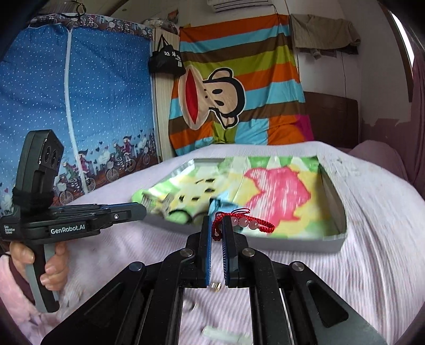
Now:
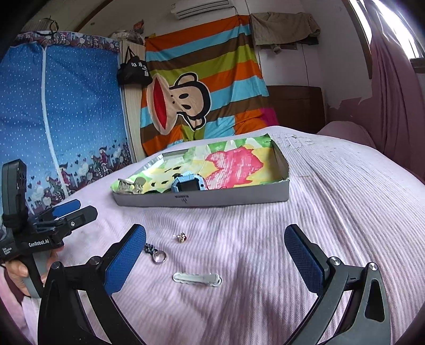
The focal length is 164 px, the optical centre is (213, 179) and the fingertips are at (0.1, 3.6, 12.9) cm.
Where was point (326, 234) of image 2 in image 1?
[368, 305]
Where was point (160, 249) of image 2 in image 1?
[188, 295]
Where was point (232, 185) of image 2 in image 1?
[279, 222]
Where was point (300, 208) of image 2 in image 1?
[349, 266]
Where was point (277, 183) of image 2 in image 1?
[336, 239]
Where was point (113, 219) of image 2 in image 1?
[131, 240]
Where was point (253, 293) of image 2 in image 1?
out of view
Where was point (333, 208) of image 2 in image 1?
[380, 272]
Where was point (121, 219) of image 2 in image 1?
[141, 242]
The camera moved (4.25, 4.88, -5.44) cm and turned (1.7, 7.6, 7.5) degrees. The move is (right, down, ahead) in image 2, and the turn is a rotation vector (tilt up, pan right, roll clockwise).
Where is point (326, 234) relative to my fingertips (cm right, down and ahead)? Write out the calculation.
Same point in image 1: (368, 305)
Lens distortion: too large to triangulate
Estimated depth ≈ 13.7 cm
Right of the camera ≈ 12.2 cm
Down from the camera ≈ 6.0 cm
From the fingertips = (right, down, depth) - fingertips = (12.2, 6.0, 13.7) - (0.1, 3.6, 12.9) = (12.1, 2.4, 0.8) cm
Is that point where the fingertips would close? no
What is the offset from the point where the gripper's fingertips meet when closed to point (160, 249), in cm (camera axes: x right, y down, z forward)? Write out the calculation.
Same point in image 1: (188, 295)
Lens distortion: too large to triangulate
Estimated depth ≈ 20.5 cm
Right of the camera ≈ -7.4 cm
Down from the camera ≈ 9.9 cm
From the fingertips = (right, down, depth) - fingertips = (-7.4, 9.9, 20.5) - (0.1, 3.6, 12.9) = (-7.5, 6.3, 7.6) cm
Is that point where the fingertips would close? no
